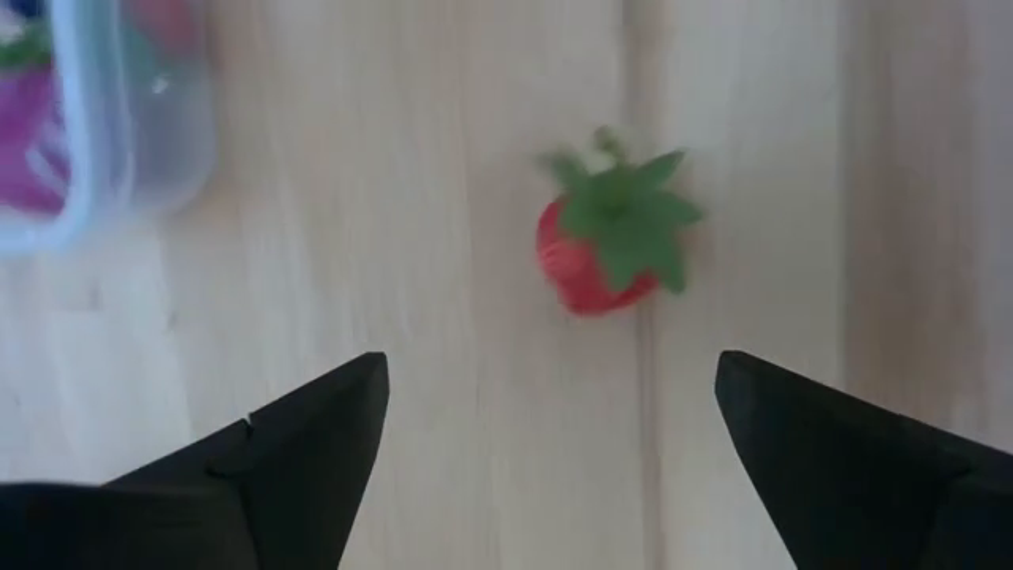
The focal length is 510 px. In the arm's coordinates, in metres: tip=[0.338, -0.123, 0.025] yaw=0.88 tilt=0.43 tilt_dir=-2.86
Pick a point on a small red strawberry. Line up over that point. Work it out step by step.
Small red strawberry: at (610, 255)
Spot straight below the gripper: (592, 346)
Offset right in the picture ≈ 0.007 m
Offset up in the picture ≈ 0.026 m
Picture right, in the arm's axes = (cos(yaw), sin(yaw)) = (cos(0.88), sin(0.88)) = (0.637, 0.771)
Picture up, in the arm's axes = (-sin(yaw), cos(yaw)) = (-0.771, 0.637)
Move = offset right · picture right + offset up · picture up = 0.007 · (0.637, 0.771) + 0.026 · (-0.771, 0.637) = (-0.016, 0.022) m
Goal = tip + move = (0.338, -0.123) + (-0.016, 0.022) = (0.322, -0.101) m
Length of the move = √((-0.016)² + 0.022²) = 0.027 m
Lined up already (within 0.02 m)? 0.027 ≥ 0.02, so no
